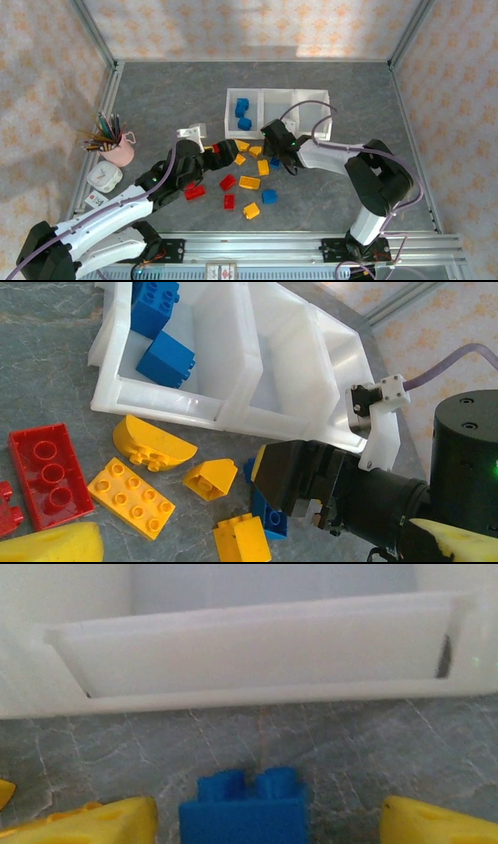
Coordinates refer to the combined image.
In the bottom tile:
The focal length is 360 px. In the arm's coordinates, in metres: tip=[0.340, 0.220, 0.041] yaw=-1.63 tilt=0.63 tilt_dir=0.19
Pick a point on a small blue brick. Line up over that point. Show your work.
Small blue brick: pixel (243, 825)
Where the gripper would land: (269, 814)
Error right in the image ≈ -0.006 m
Error up in the image ≈ -0.001 m
Image right, in the arm's axes = (cos(yaw), sin(yaw)) = (cos(-1.63), sin(-1.63)) = (-0.059, -0.998)
Image up, in the arm's axes = (-sin(yaw), cos(yaw)) = (0.998, -0.059)
Move = error right × image right + error up × image up = -0.006 × (-0.059, -0.998) + (-0.001) × (0.998, -0.059) = (-0.001, 0.006) m
New position = tip + move = (0.340, 0.220) + (-0.001, 0.006) = (0.339, 0.226) m
Distance to move = √((-0.001)² + 0.006²) = 0.006 m
Already lined up (within 0.02 m)? 0.006 < 0.02, so yes
